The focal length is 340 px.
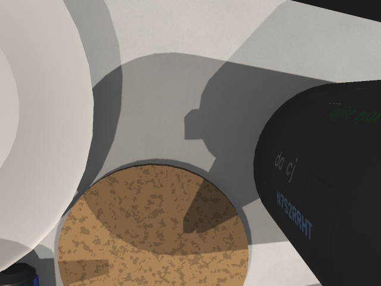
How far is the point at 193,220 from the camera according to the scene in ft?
0.522

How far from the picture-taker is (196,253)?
161 mm

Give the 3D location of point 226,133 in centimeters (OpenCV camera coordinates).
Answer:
(1.7, -0.5, 15.8)

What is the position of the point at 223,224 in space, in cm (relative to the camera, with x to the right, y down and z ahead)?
(1.6, 3.8, 16.0)

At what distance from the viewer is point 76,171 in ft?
0.462

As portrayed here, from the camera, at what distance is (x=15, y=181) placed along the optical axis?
0.149 meters

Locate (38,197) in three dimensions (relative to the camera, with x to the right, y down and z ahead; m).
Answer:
(-0.065, 0.023, 0.145)

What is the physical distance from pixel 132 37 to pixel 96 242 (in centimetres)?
9.5

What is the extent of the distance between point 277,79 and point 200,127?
0.041 metres

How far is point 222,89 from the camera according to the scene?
0.508ft

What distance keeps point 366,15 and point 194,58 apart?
7.7cm

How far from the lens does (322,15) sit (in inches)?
5.97

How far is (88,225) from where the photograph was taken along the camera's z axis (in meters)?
0.158

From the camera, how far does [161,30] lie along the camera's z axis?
0.494 feet

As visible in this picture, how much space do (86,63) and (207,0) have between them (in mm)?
60

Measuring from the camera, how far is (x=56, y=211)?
143 millimetres

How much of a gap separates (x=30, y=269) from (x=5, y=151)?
0.055m
